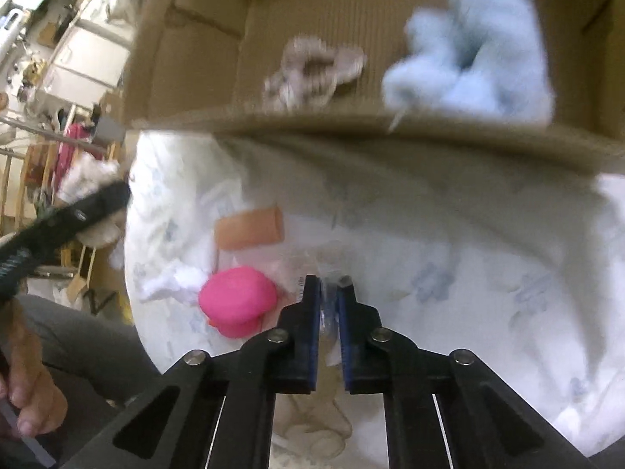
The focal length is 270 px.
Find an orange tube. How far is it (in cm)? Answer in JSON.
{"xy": [249, 229], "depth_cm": 16.4}
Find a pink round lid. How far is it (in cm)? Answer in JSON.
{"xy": [238, 298], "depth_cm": 13.8}
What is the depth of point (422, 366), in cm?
6.3
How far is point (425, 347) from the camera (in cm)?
12.3
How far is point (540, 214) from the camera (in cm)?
9.6
